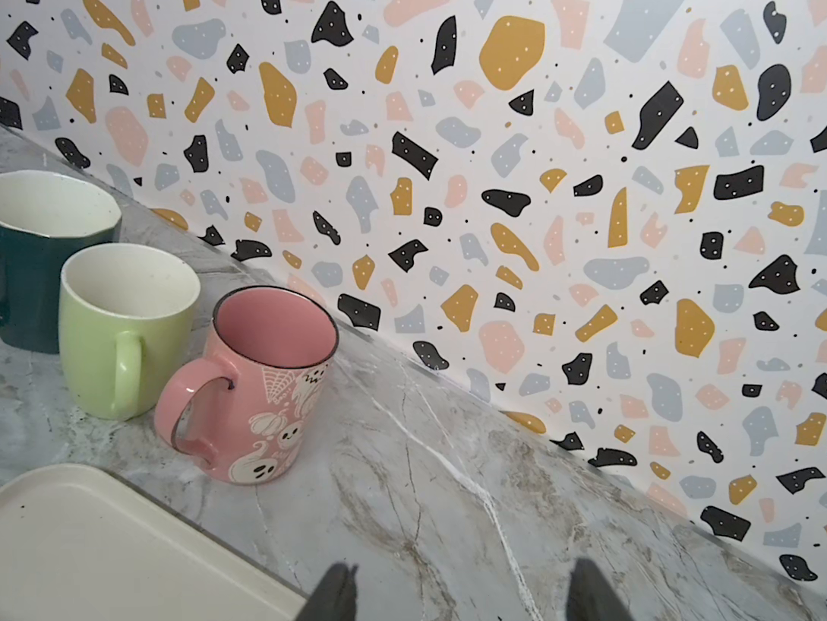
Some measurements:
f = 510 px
distance from fingertips to the pink mug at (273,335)? ~34.3 centimetres.
how far till the fingertips are even with the handle at (203,370) ~19.9 centimetres.
The handle at (203,370) is on the left or the right of the end effector? Left.
